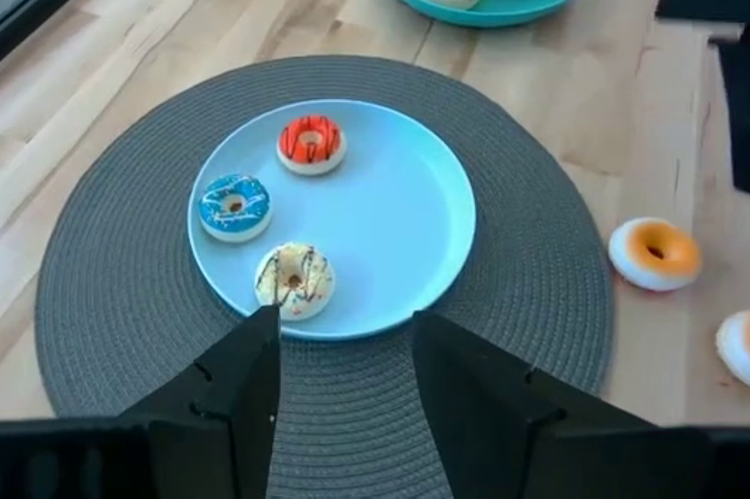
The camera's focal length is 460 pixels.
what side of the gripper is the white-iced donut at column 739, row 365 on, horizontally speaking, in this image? right
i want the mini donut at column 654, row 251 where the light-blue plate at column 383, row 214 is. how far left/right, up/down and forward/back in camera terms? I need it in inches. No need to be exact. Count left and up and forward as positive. 6, 1, 1
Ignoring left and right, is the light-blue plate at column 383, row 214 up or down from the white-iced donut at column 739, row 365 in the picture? up
